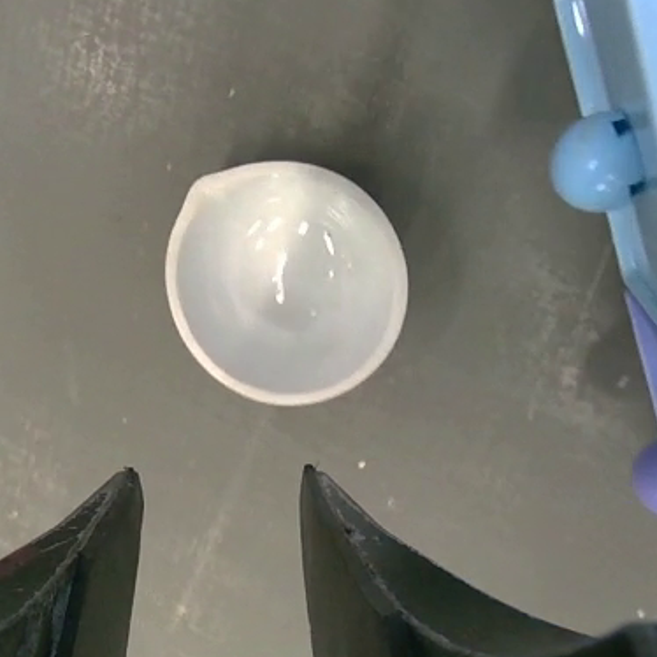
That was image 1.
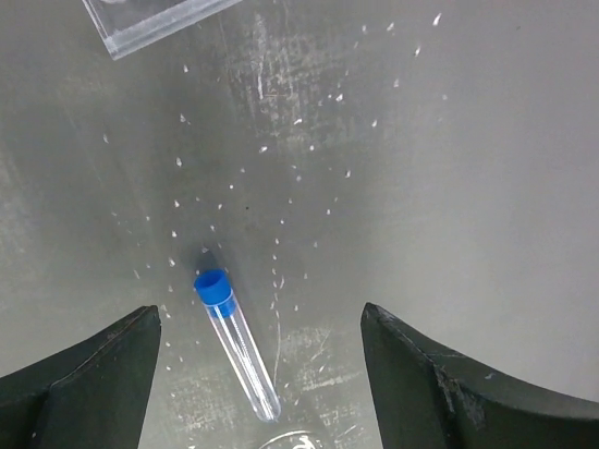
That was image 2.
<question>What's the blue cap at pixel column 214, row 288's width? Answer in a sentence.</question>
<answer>For the blue cap at pixel column 214, row 288, the width is 12 millimeters.</answer>
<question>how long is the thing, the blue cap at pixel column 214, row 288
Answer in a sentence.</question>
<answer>The object referred to as the blue cap at pixel column 214, row 288 is roughly 19 millimeters long.</answer>
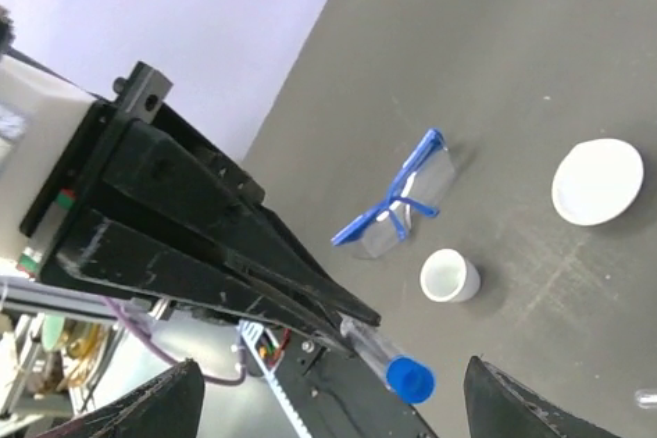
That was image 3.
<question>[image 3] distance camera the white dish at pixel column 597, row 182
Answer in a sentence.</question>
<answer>The image puts the white dish at pixel column 597, row 182 at a depth of 402 millimeters.</answer>
